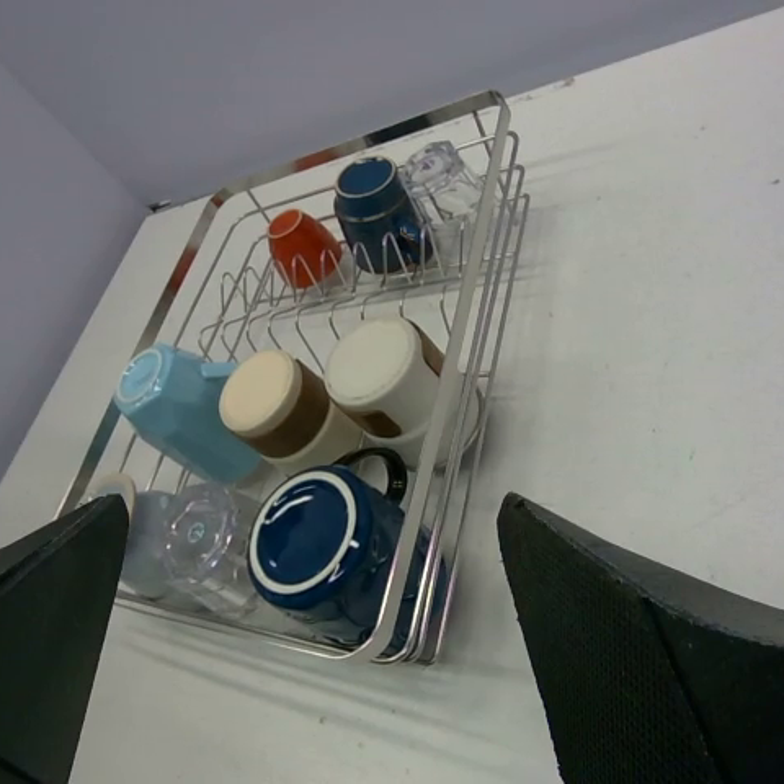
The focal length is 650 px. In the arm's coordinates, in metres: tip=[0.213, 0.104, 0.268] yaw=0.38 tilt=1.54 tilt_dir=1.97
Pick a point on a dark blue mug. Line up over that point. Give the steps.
Dark blue mug: at (322, 544)
Where the gripper would land: (611, 696)
Offset right in the picture ≈ -0.096 m
Offset up in the picture ≈ 0.066 m
Picture right, in the arm's axes = (cos(yaw), sin(yaw)) = (cos(0.38), sin(0.38)) = (0.929, 0.371)
Picture up, in the arm's axes = (-sin(yaw), cos(yaw)) = (-0.371, 0.929)
Move = offset right × picture right + offset up × picture up = -0.096 × (0.929, 0.371) + 0.066 × (-0.371, 0.929) = (-0.114, 0.026) m
Goal = tip + move = (0.213, 0.104) + (-0.114, 0.026) = (0.099, 0.130) m
Length of the move = √((-0.114)² + 0.026²) = 0.117 m
Already lined up (within 0.02 m)? 0.117 ≥ 0.02, so no
